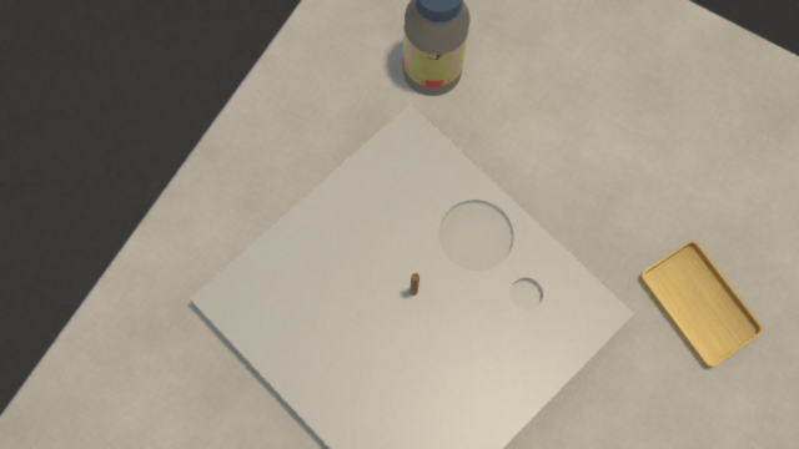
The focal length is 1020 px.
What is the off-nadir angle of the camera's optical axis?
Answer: About 18°
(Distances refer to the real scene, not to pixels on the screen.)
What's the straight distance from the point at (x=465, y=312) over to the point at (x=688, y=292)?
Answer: About 0.15 meters
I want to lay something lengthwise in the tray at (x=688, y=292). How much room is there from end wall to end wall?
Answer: About 0.07 meters
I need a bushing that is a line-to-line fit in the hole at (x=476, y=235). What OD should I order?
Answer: About 0.05 meters
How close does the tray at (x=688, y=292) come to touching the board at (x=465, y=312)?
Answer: About 0.02 meters
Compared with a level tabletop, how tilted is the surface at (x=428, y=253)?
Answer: About 0°
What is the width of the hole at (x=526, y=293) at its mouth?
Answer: About 0.02 meters
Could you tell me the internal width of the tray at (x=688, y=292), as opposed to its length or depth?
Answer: About 0.04 meters
